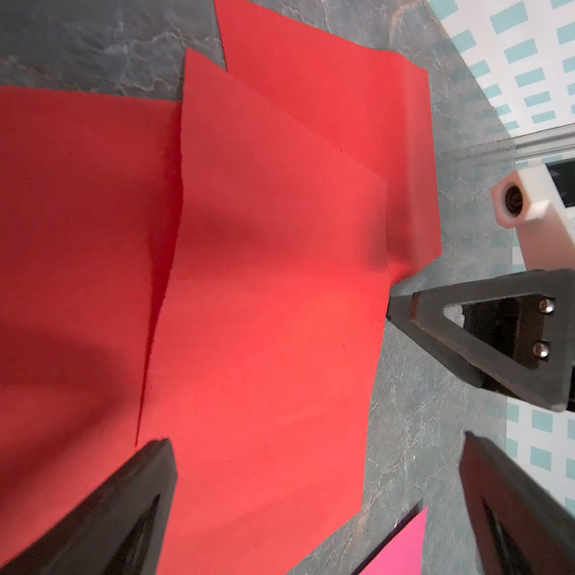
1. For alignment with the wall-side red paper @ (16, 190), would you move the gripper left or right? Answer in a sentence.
To center on the wall-side red paper @ (16, 190), the arm must translate left.
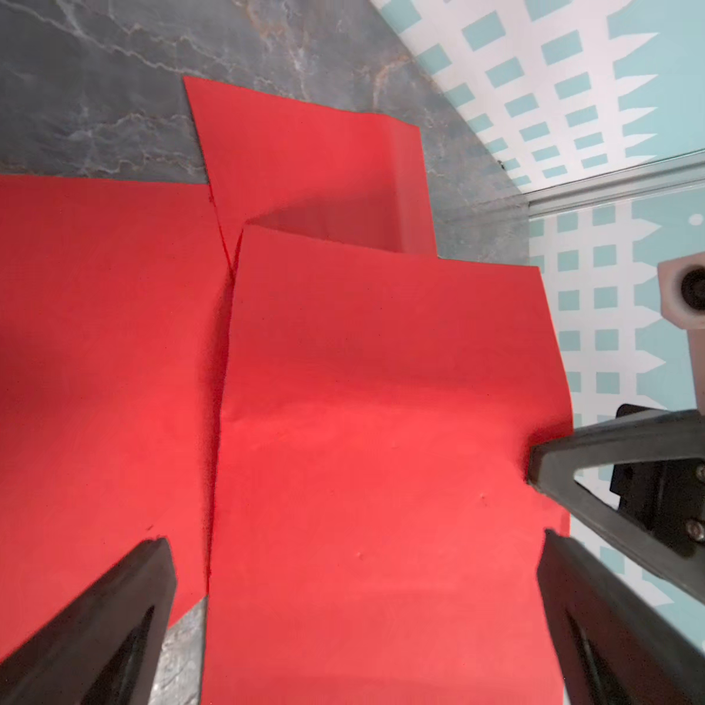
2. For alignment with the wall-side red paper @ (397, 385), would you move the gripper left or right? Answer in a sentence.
To center on the wall-side red paper @ (397, 385), the arm must translate right.
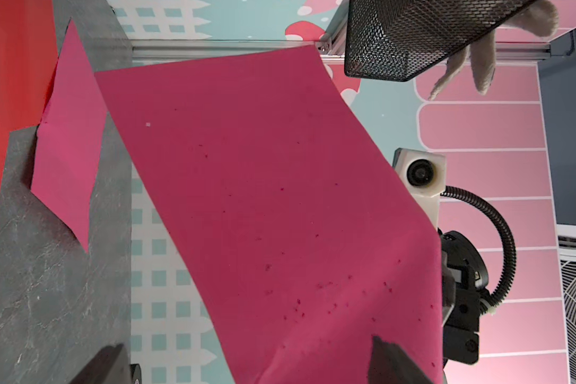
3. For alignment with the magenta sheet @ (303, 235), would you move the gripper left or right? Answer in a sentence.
To center on the magenta sheet @ (303, 235), the arm must translate right.
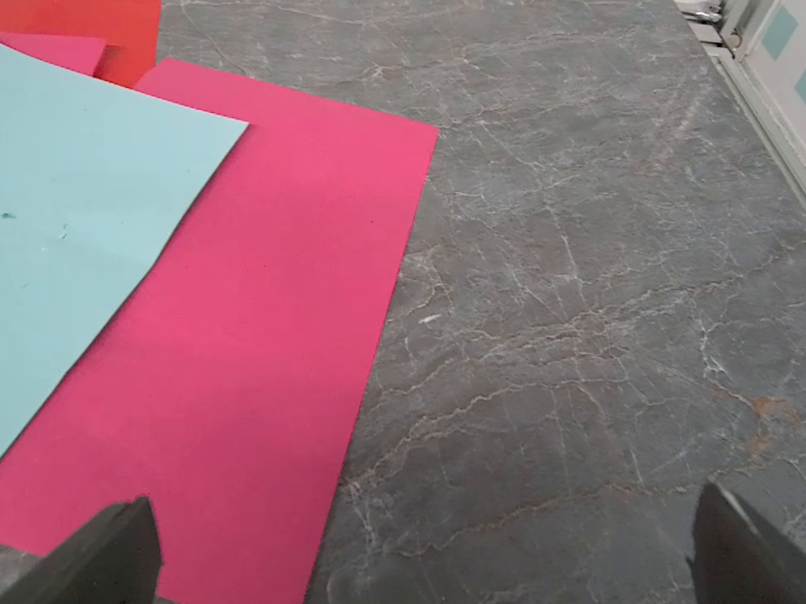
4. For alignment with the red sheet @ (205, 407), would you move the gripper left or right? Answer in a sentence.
To center on the red sheet @ (205, 407), the arm must translate left.
